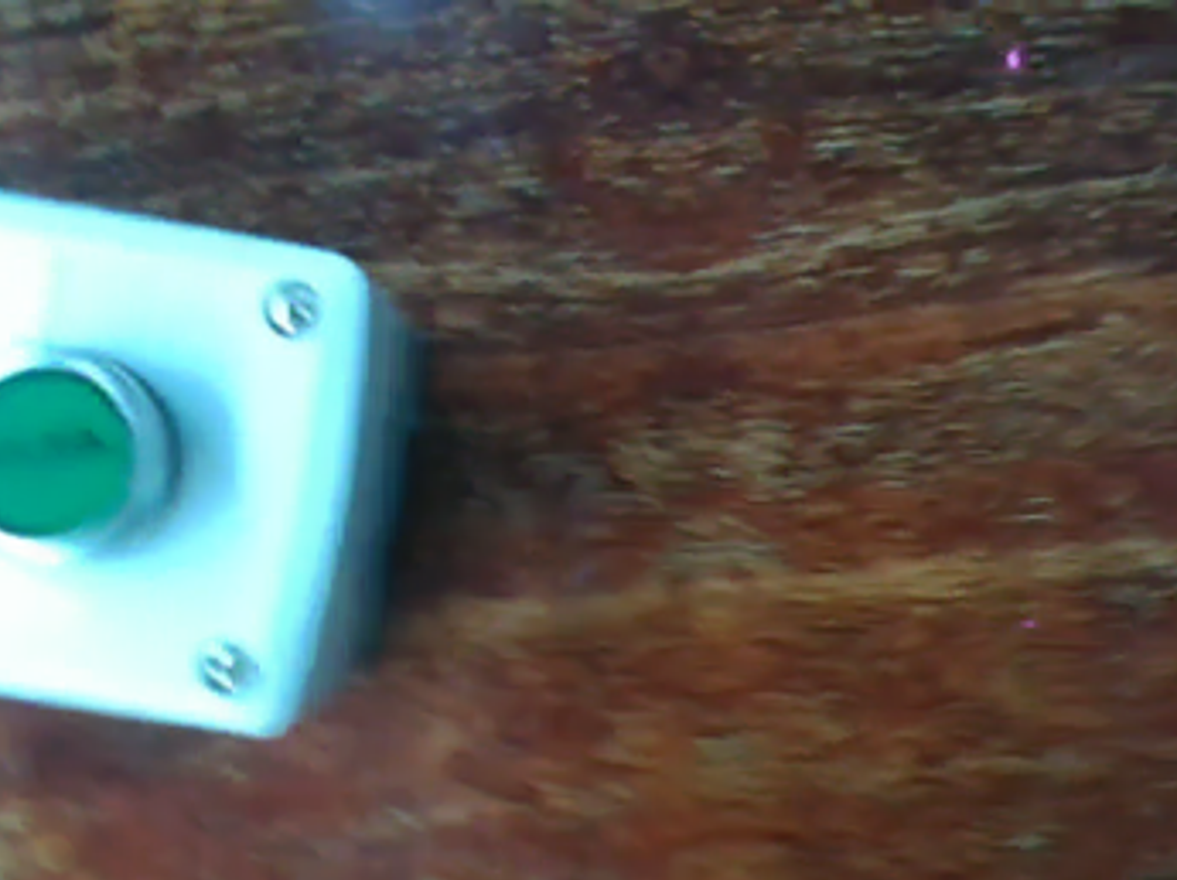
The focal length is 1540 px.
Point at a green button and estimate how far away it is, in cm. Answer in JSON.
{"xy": [42, 441], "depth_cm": 20.3}
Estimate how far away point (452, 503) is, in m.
0.289
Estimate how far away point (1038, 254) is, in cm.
28.5
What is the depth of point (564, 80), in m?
0.284
